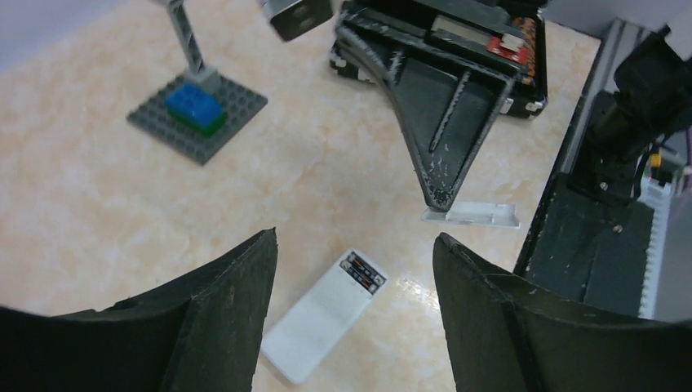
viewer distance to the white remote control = 319 mm
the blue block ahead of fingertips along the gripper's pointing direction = 265 mm
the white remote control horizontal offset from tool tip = left by 41 mm
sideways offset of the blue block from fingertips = left by 190 mm
